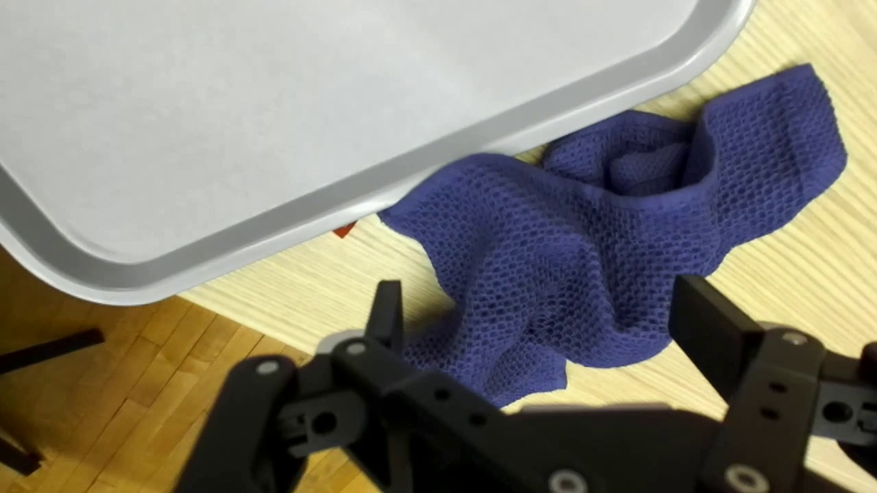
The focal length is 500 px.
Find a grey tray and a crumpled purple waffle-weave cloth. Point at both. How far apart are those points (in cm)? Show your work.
Grey tray: pixel (438, 154), depth ≈ 26.8 cm
Crumpled purple waffle-weave cloth: pixel (548, 254), depth ≈ 25.6 cm
Difference across the image ≈ 7.8 cm
Depth difference = 26.8 − 25.6 = 1.2 cm
Distance = √(difference across the image² + depth difference²) = √(7.8² + 1.2²) = 7.9 cm
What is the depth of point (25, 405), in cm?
128.8
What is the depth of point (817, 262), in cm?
32.7
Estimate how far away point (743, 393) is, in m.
0.088
